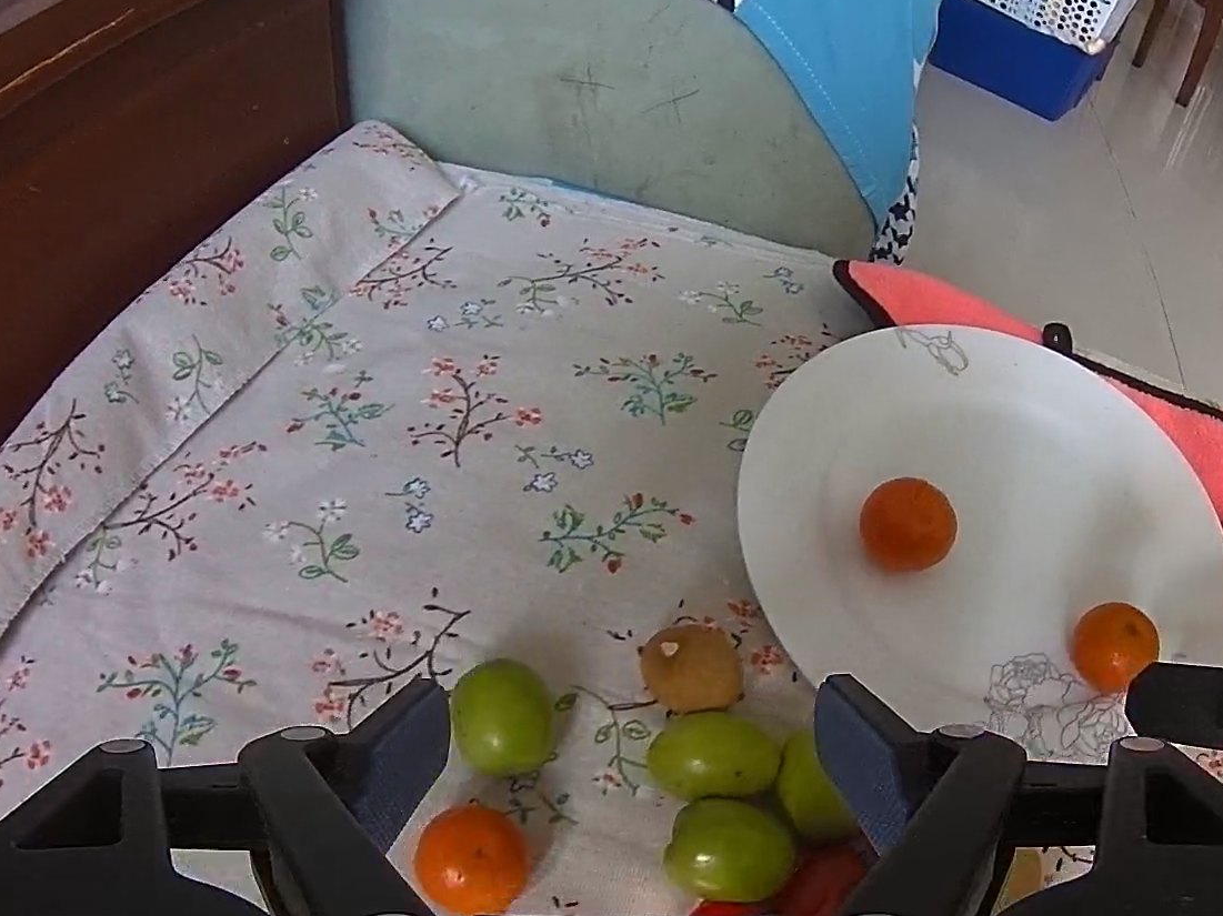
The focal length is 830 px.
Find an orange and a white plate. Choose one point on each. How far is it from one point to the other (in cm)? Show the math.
Orange: at (910, 521), depth ~ 27.2 cm
White plate: at (1076, 505), depth ~ 30.6 cm
Difference in the image plane ~ 8.7 cm
Depth difference = 30.6 - 27.2 = 3.4 cm
Straight-line distance = sqrt(difference in the image plane**2 + depth difference**2) = sqrt(8.7**2 + 3.4**2) = 9.3 cm
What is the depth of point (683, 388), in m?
0.35
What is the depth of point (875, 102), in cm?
36.8
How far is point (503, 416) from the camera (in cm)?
32.6
